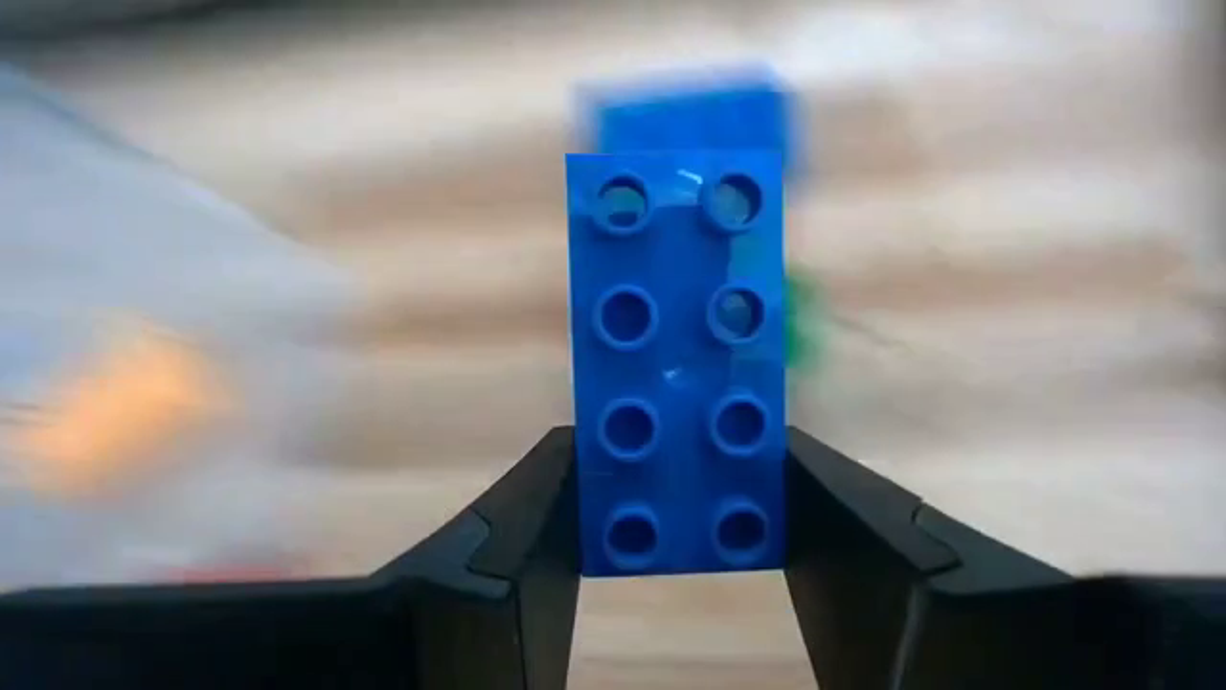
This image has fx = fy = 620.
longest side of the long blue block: 61 mm
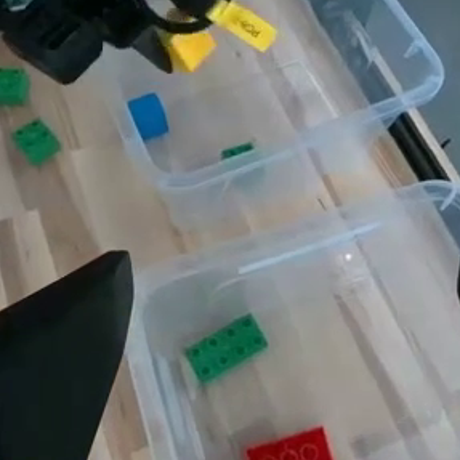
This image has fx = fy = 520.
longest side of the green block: 64 mm
